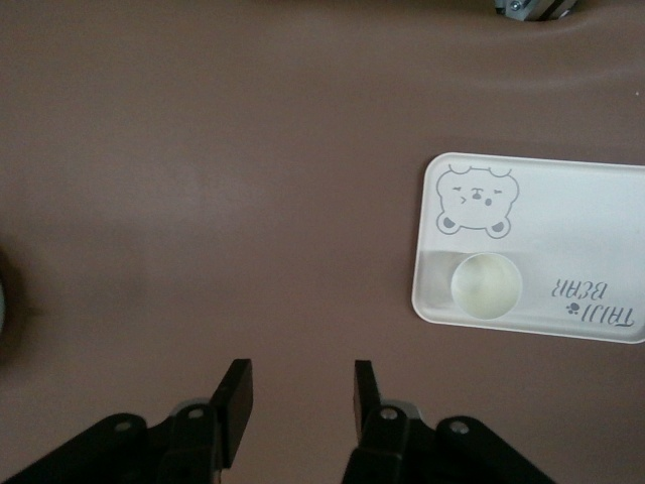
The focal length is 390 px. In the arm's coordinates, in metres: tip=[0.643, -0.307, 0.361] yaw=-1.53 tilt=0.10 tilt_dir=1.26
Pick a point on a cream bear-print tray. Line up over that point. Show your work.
Cream bear-print tray: at (531, 247)
Where the gripper would land: (345, 277)
Offset right in the image: about 0.241 m
Offset up in the image: about 0.038 m
Image right, in the arm's axes = (cos(yaw), sin(yaw)) = (cos(-1.53), sin(-1.53)) = (0.041, -0.999)
Image up, in the arm's axes = (-sin(yaw), cos(yaw)) = (0.999, 0.041)
Move = offset right * image right + offset up * image up = 0.241 * (0.041, -0.999) + 0.038 * (0.999, 0.041) = (0.048, -0.239) m
Goal = tip + move = (0.643, -0.307) + (0.048, -0.239) = (0.691, -0.546) m
Length of the move = sqrt(0.048^2 + (-0.239)^2) = 0.244 m
Lined up before moving (within 0.02 m)? 0.244 >= 0.02, so no
